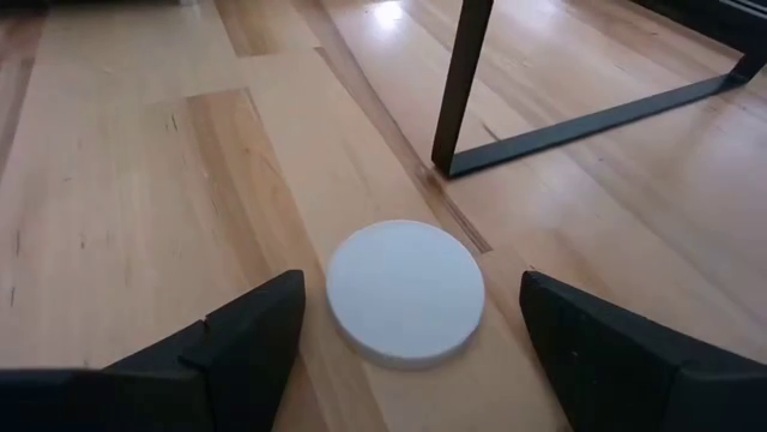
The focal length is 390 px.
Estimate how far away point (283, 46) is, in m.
0.213
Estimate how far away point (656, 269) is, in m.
0.127
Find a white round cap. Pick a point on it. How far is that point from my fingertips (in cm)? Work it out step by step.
Where the fingertips would meet: pixel (418, 284), depth ≈ 10.9 cm
White round cap: pixel (405, 289), depth ≈ 11.3 cm
Forward = object depth − fingertip depth = 11.3 − 10.9 = 0.4 cm
Right of the fingertips ≈ -0.3 cm
Down from the fingertips ≈ 0.2 cm
Total distance = √(forward² + right² + down²) = √(0.4² + (-0.3)² + 0.2²) = 0.5 cm
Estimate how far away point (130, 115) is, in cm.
16.4
